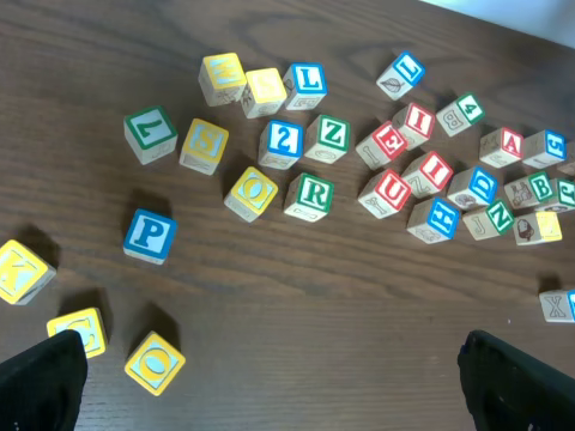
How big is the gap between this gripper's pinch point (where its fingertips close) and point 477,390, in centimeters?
4.8

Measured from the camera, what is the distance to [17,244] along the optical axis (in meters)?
0.24

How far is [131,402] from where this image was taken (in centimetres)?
26.8

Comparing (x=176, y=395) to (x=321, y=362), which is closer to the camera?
(x=176, y=395)

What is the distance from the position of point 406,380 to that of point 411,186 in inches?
7.12

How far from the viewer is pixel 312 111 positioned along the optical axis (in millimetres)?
378

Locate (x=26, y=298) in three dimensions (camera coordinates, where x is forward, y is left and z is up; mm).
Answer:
(251, 175, -56)

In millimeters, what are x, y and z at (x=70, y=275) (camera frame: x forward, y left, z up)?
(272, 157, -44)

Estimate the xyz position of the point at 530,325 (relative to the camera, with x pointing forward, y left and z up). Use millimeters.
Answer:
(414, -252, -114)

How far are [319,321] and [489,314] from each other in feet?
0.62

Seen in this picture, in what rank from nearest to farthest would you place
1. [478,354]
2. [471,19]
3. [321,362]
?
1. [478,354]
2. [321,362]
3. [471,19]

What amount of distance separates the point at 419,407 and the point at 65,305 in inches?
11.97

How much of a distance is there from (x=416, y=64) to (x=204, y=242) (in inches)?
10.97

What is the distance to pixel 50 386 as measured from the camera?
0.261 feet

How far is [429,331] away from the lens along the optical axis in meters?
0.37

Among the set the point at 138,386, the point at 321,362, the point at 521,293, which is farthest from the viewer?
the point at 521,293

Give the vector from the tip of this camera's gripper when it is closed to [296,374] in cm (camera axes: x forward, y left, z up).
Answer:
(21.9, -1.2, -9.4)

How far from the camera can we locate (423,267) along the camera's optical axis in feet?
1.25

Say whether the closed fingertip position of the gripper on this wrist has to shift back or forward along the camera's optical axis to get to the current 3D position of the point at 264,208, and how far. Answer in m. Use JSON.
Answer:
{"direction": "forward", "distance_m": 0.210}

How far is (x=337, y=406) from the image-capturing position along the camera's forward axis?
12.62 inches

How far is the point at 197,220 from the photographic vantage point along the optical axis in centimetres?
31.4

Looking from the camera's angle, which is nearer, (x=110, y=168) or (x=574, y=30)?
(x=110, y=168)

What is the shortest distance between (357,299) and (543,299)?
0.731ft

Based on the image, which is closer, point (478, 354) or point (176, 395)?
point (478, 354)

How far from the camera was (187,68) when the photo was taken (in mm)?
342

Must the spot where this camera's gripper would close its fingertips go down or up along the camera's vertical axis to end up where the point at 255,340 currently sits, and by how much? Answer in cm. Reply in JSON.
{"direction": "down", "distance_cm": 6.6}

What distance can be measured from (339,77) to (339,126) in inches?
3.20
